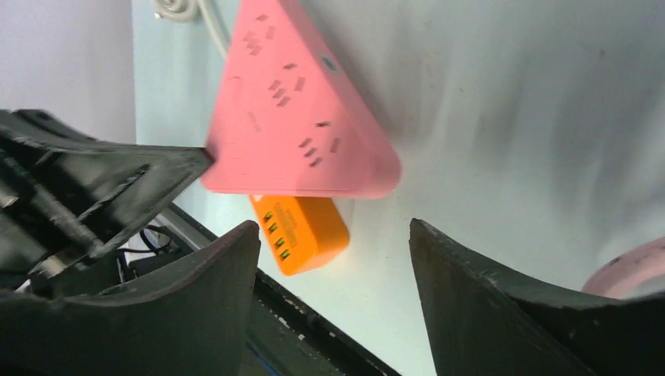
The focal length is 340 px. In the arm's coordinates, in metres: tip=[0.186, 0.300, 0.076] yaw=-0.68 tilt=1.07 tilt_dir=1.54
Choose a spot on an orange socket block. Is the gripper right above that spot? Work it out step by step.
Orange socket block: at (301, 222)
Spot straight below the gripper: (420, 210)
Offset right in the picture ~ -0.068 m
Offset up in the picture ~ -0.013 m
Picture right, in the arm's axes = (cos(yaw), sin(yaw)) = (cos(-0.68), sin(-0.68)) = (0.778, -0.629)
Picture up, in the arm's axes = (-sin(yaw), cos(yaw)) = (0.629, 0.778)
Move = offset right * picture right + offset up * picture up = -0.068 * (0.778, -0.629) + (-0.013) * (0.629, 0.778) = (-0.061, 0.033) m
Target = tip + move = (0.186, 0.300) + (-0.061, 0.033) = (0.125, 0.333) m
Length of the move = sqrt((-0.061)**2 + 0.033**2) = 0.069 m
Lined up (within 0.02 m)? 0.069 >= 0.02, so no
